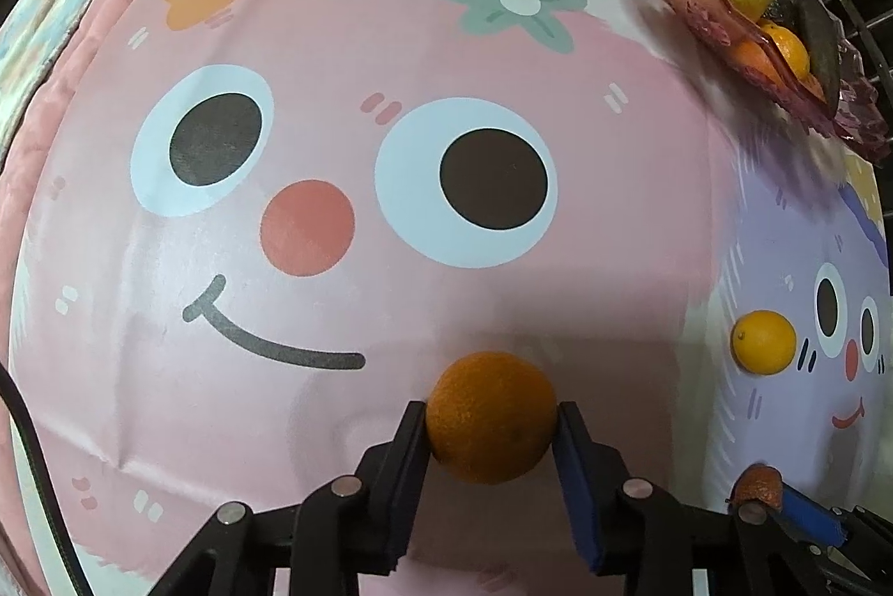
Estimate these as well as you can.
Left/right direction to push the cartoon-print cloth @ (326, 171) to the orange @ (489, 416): right.
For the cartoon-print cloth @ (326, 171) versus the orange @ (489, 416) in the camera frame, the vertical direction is up.
